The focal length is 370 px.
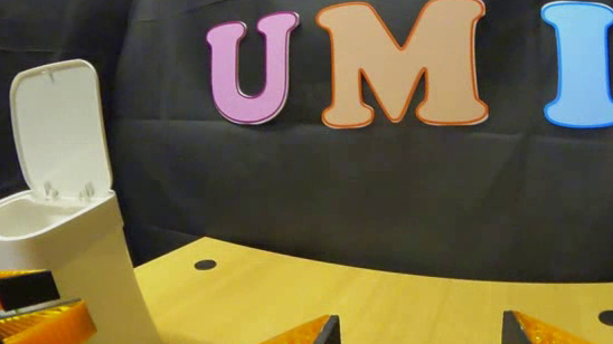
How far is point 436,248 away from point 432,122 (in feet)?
0.957

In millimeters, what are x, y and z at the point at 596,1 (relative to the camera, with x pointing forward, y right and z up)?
(467, 513, 389)

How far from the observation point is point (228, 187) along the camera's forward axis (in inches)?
36.90

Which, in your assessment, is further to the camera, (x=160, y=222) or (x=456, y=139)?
(x=160, y=222)

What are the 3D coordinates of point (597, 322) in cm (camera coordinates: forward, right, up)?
(41.2, 45.6, -28.3)

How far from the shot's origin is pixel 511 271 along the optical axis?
632 mm

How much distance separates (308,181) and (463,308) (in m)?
0.448

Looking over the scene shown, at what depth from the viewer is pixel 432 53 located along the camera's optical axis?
0.649 meters

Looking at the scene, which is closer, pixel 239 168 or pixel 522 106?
pixel 522 106

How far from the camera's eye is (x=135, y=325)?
40.0 centimetres

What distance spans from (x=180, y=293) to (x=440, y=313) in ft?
1.635

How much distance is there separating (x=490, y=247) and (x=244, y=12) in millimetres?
840

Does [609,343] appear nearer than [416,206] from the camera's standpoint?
Yes

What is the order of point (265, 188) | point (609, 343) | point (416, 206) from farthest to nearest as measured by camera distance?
point (265, 188), point (416, 206), point (609, 343)

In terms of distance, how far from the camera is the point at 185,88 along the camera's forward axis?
0.937 metres

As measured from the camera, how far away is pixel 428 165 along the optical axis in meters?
0.684

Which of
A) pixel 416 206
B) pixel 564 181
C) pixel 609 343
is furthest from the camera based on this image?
pixel 416 206

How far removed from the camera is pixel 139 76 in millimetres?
1011

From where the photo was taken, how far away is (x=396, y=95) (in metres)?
0.697

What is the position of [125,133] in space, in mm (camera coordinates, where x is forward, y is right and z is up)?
(1065, -584, 140)

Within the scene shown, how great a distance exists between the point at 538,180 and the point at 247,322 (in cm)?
59.8

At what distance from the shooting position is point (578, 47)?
0.504 metres

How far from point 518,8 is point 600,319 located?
2.190 ft
